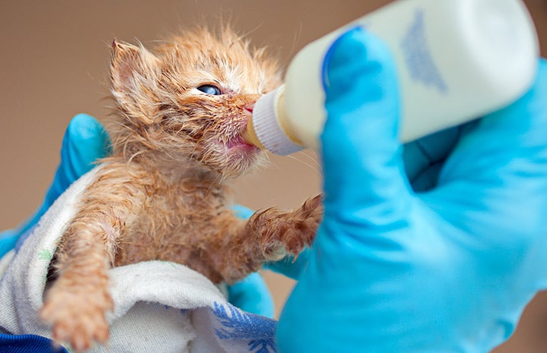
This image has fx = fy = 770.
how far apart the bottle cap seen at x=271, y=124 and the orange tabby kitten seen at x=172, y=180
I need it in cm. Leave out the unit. 8.4
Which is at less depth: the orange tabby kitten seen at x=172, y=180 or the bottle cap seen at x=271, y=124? bottle cap
